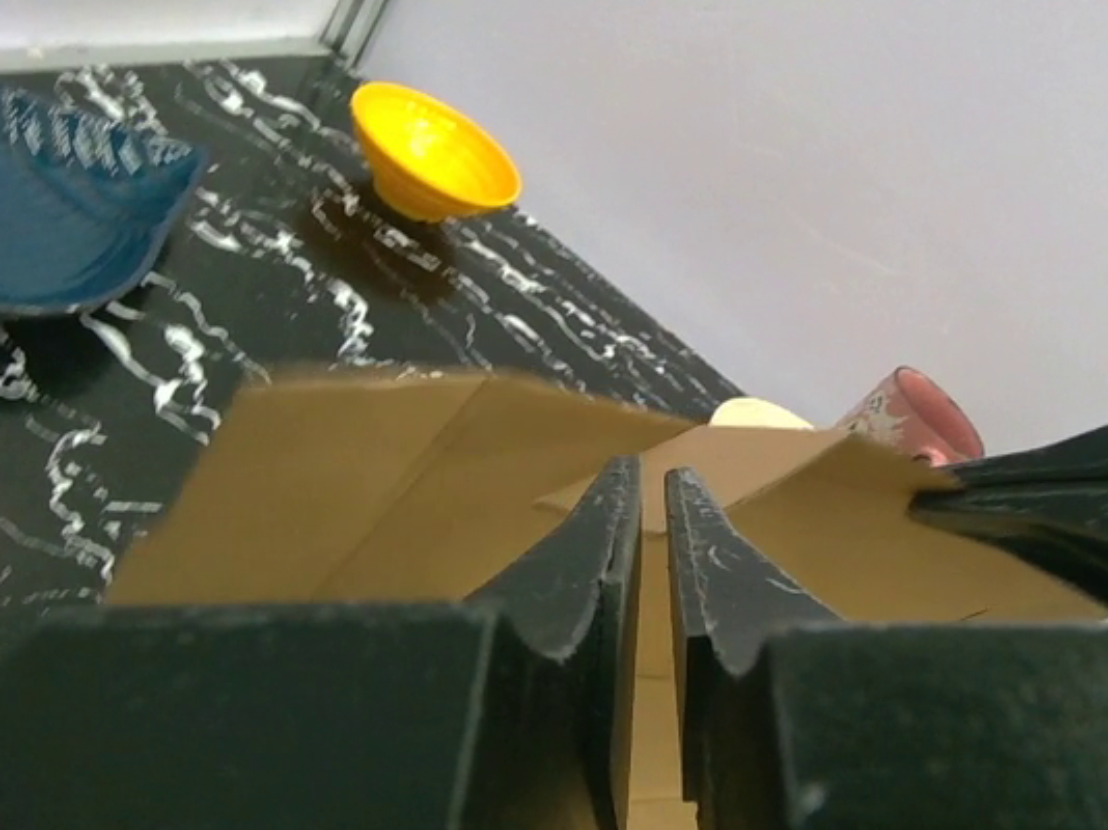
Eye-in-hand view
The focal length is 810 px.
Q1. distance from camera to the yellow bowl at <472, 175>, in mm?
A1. Approx. 591 mm

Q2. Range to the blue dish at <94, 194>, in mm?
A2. Approx. 384 mm

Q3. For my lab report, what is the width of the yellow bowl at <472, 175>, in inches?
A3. Approx. 4.4 in

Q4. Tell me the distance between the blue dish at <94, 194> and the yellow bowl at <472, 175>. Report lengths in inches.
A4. Approx. 10.0 in

